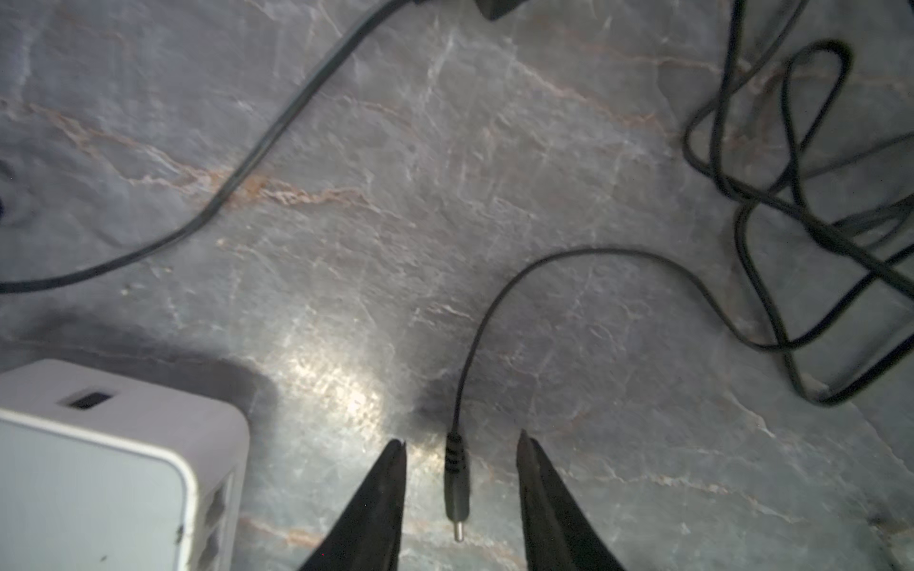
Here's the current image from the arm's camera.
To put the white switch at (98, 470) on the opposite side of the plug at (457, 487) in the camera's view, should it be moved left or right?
right
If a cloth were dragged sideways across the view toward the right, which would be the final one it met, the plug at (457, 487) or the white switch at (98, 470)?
the plug
